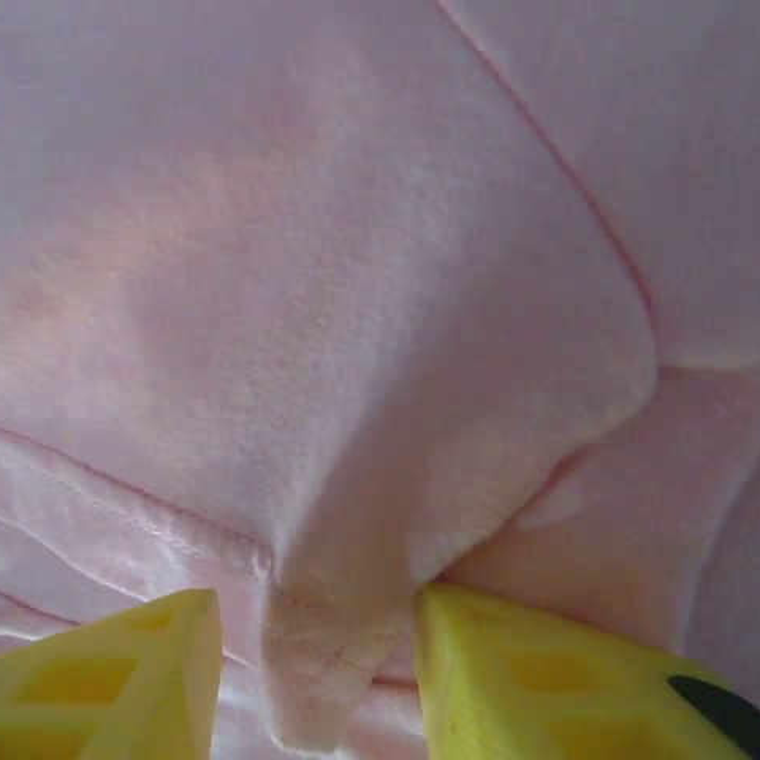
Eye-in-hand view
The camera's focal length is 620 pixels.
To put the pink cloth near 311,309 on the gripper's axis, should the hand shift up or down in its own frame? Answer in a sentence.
To aim directly at the pink cloth near 311,309, the end effector must shift, in its own frame, up.
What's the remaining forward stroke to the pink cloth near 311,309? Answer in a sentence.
Projected onto the approach axis, the distance from the fingertips to the pink cloth near 311,309 comes to 11 mm.
